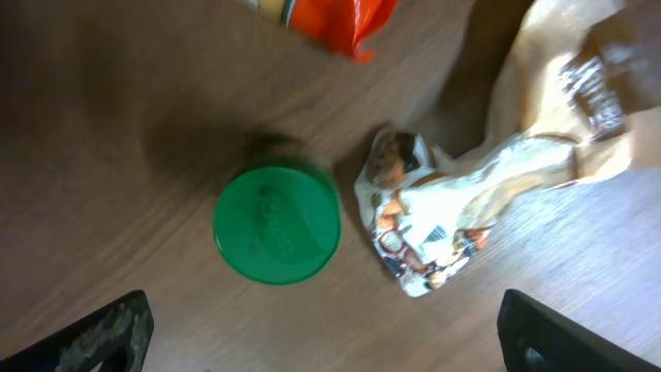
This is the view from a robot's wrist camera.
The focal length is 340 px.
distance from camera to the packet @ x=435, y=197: 215 mm.
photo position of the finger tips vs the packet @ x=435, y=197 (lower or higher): Lower.
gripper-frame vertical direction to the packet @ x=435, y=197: Down.
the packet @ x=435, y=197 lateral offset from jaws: 68 mm right.
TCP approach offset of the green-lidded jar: 74 mm.
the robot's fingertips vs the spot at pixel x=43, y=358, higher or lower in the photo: Higher.
